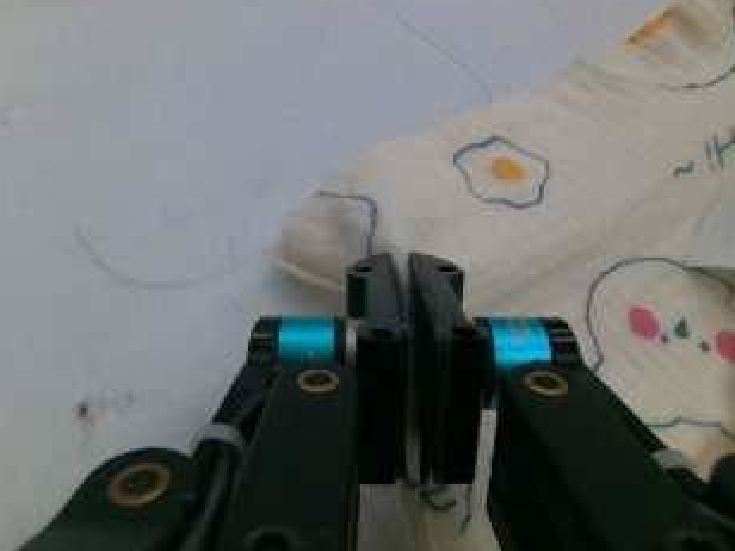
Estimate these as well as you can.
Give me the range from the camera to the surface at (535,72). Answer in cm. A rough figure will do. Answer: 20 centimetres
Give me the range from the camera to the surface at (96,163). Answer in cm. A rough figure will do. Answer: 16 centimetres
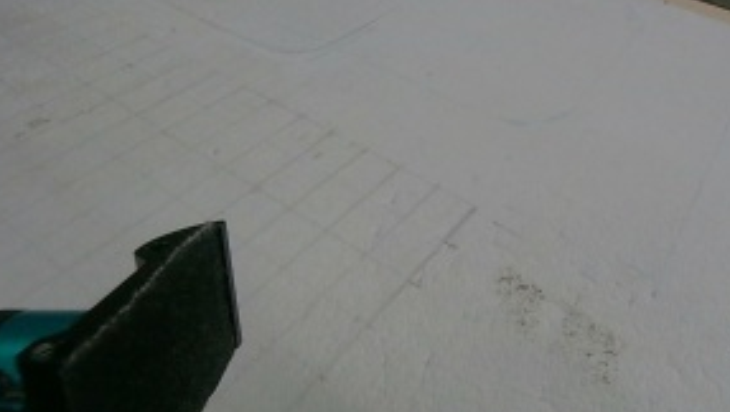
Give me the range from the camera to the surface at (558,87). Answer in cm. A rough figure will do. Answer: 29 centimetres
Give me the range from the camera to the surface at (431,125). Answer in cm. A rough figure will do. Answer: 27 centimetres
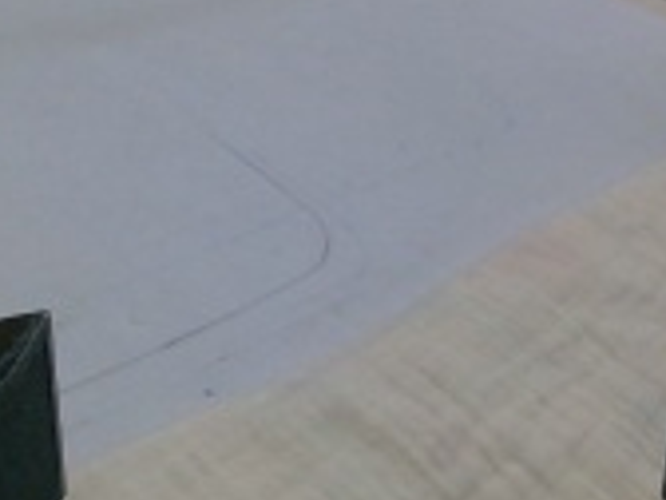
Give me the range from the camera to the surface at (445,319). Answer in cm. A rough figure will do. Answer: 25 centimetres
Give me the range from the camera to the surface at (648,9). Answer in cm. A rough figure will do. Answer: 52 centimetres
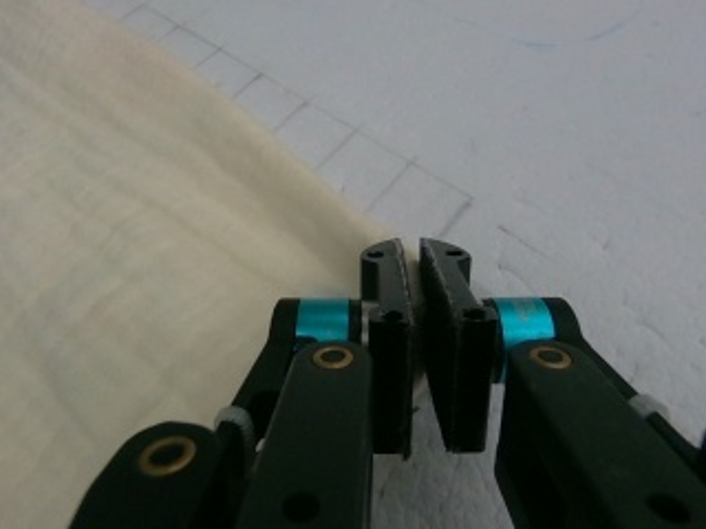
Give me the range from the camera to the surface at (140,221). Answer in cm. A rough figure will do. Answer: 13 centimetres
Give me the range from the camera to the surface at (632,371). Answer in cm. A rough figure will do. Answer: 11 centimetres
